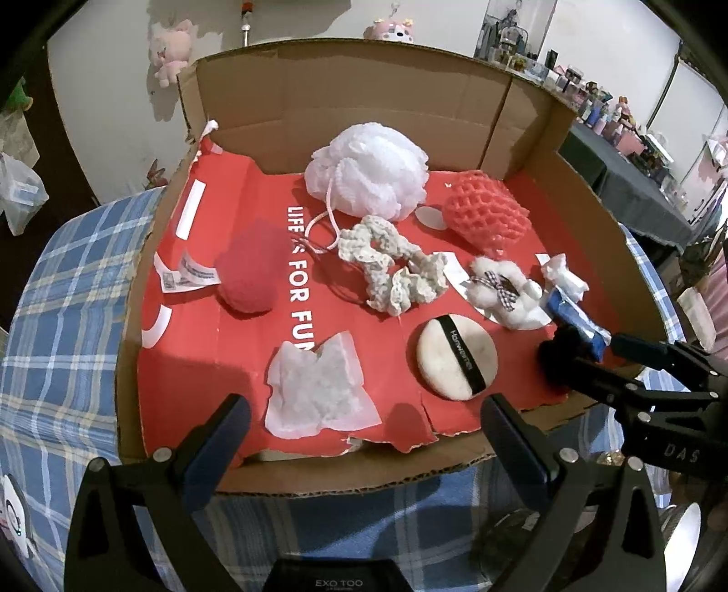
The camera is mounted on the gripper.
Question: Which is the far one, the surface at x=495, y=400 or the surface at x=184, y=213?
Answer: surface at x=184, y=213

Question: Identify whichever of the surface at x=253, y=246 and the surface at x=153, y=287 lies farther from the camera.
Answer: surface at x=253, y=246

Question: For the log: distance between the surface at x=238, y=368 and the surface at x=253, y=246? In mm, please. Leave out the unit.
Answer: 74

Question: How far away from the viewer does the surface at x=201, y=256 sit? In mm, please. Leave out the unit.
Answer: 157

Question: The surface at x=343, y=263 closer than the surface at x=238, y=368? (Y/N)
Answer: N.

